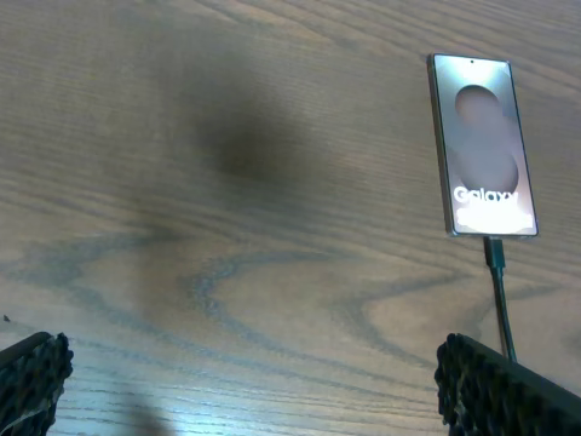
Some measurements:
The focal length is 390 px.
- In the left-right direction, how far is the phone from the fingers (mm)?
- 188 millimeters to the right
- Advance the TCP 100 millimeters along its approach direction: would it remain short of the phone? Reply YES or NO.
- YES
